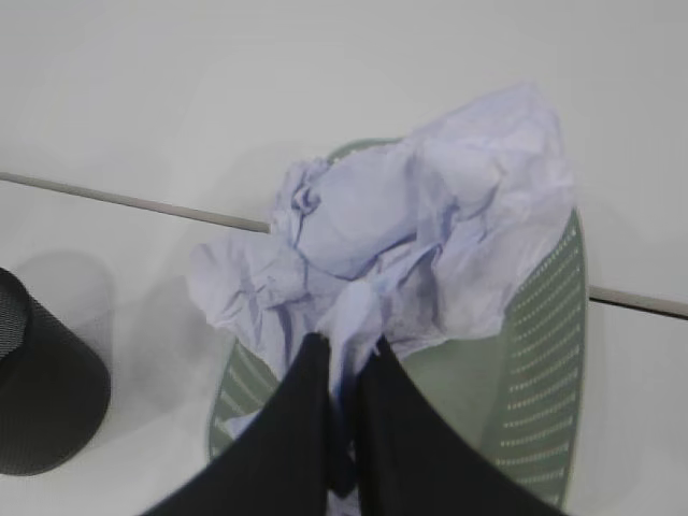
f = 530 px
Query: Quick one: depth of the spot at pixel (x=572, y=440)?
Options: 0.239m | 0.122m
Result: 0.239m
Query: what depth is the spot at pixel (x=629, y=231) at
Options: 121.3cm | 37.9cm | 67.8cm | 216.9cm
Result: 37.9cm
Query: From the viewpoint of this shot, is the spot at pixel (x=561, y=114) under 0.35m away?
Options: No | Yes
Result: No
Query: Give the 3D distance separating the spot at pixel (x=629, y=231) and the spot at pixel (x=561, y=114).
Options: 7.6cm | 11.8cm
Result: 11.8cm
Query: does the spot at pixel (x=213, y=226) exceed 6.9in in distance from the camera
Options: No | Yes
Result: Yes
